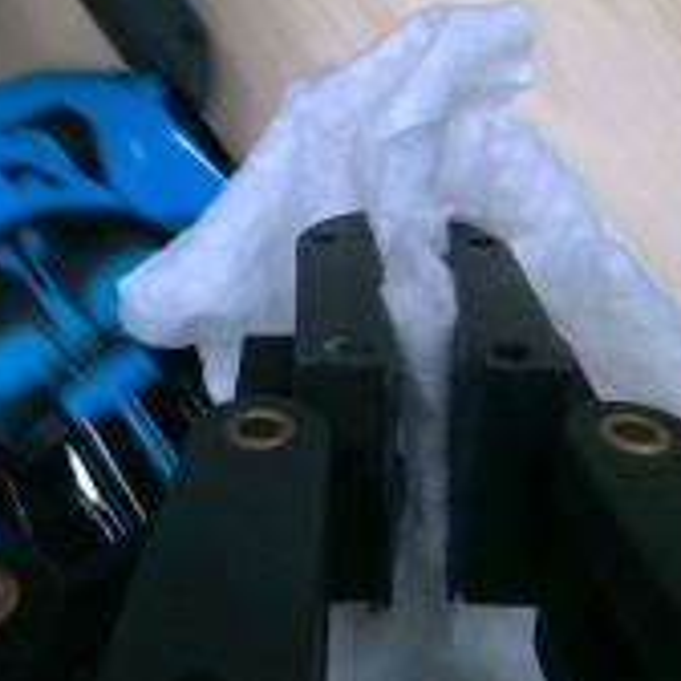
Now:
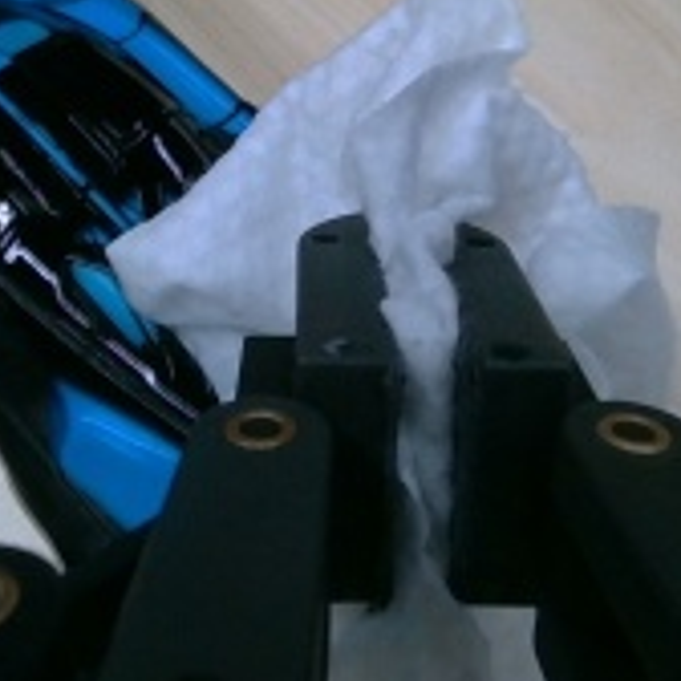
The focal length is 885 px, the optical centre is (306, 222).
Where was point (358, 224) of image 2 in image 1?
moved
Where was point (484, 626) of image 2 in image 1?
moved
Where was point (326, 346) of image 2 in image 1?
on the gripper
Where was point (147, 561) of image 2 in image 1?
on the gripper
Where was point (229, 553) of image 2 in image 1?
on the gripper
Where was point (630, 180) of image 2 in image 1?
out of view
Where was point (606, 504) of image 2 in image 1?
on the gripper
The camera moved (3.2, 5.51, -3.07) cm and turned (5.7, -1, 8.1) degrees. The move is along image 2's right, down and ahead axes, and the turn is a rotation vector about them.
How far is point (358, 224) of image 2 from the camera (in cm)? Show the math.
In image 1: it moved, so can't triangulate
Depth by eye ≈ 9.6 cm
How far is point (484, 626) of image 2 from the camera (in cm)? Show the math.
In image 1: it moved, so can't triangulate
Depth by eye ≈ 8.2 cm
